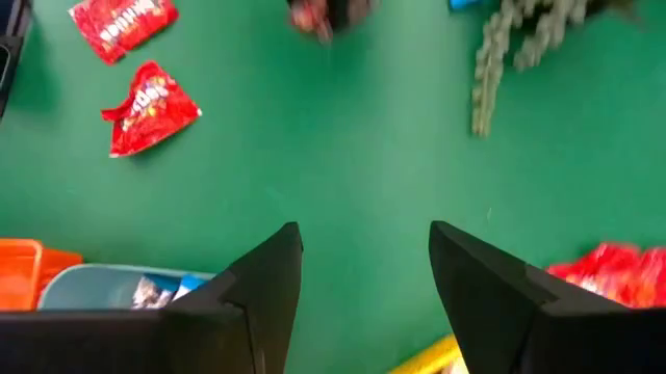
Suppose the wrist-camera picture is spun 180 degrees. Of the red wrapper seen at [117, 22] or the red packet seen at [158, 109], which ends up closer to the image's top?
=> the red packet
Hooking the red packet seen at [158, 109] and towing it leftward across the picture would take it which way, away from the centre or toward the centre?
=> away from the centre
